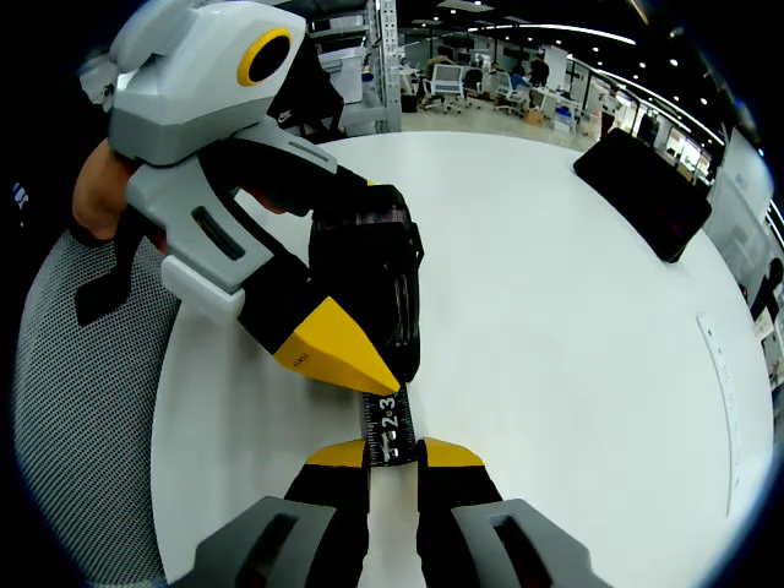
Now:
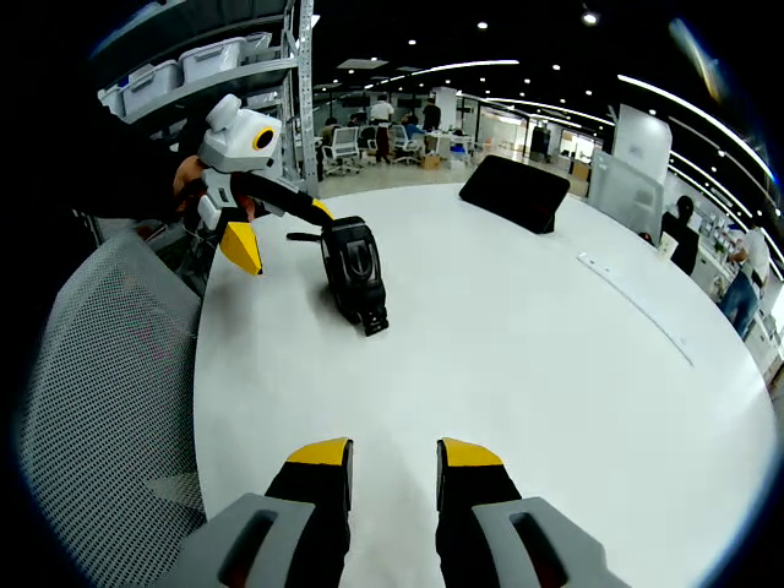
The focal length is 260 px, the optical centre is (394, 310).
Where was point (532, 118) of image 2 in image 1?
[642, 104]
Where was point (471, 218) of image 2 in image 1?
[586, 204]
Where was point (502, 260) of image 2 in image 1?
[621, 302]
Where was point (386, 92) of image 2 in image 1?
[491, 38]
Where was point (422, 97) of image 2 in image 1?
[530, 51]
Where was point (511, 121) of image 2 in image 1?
[621, 100]
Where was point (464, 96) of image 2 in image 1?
[575, 61]
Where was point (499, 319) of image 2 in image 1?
[585, 435]
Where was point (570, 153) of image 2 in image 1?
[675, 154]
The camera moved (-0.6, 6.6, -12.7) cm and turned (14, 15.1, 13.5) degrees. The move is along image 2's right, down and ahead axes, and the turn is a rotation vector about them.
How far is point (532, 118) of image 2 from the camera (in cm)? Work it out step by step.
Same point in image 1: (642, 104)
Lens distortion: too large to triangulate
Depth ≈ 421.0 cm
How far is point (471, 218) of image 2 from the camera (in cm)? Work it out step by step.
Same point in image 1: (586, 204)
Lens distortion: too large to triangulate
Depth ≈ 44.7 cm
